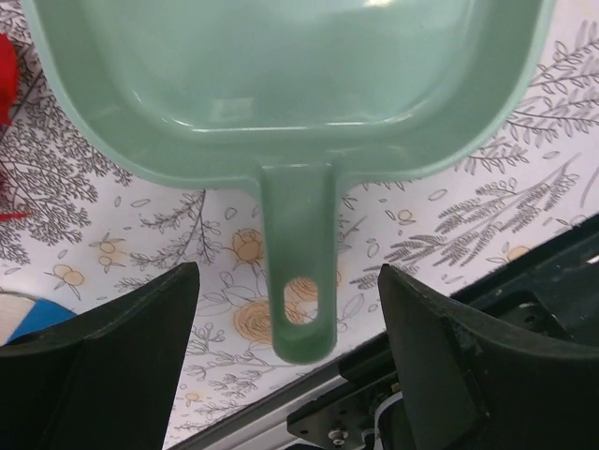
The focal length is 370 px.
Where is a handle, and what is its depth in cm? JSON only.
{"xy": [298, 197], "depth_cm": 12.4}
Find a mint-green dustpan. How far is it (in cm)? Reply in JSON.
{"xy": [292, 102], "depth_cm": 13.5}
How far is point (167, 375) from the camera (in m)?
0.113
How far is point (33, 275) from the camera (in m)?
0.183
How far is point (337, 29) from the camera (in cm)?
12.1
